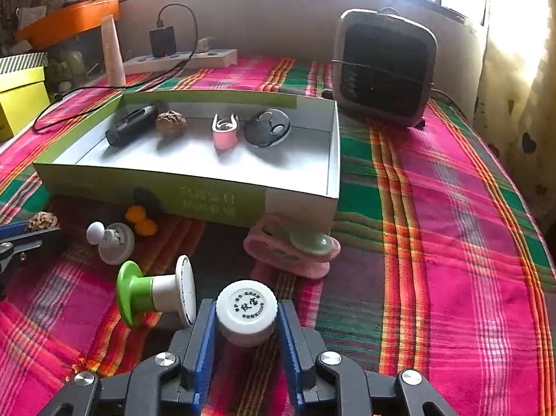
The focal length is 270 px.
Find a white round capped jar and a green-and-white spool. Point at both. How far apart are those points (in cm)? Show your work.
White round capped jar: at (246, 314), depth ≈ 11.2 cm
Green-and-white spool: at (154, 292), depth ≈ 11.2 cm
Difference across the image ≈ 4.1 cm
Depth difference = 11.2 − 11.2 = 0.0 cm
Total distance = √(difference across the image² + depth difference²) = √(4.1² + 0.0²) = 4.1 cm
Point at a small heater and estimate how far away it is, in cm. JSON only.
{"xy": [382, 69], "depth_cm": 21.9}
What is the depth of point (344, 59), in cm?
23.5
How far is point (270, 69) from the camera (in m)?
0.41
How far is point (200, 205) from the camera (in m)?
0.16
